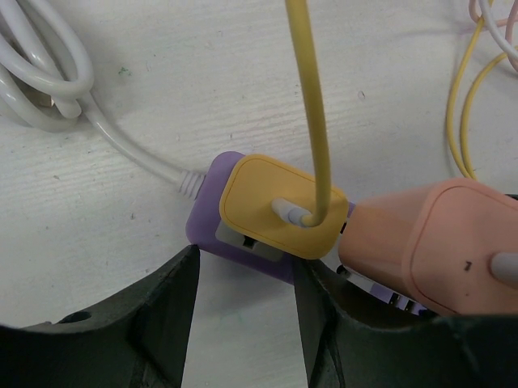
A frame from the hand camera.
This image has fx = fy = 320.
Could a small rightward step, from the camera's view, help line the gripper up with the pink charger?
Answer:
yes
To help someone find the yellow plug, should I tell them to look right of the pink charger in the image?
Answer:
no
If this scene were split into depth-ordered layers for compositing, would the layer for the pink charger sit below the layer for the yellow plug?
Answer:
no
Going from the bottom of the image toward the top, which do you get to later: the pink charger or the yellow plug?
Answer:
the yellow plug
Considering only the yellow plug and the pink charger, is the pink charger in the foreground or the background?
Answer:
the foreground
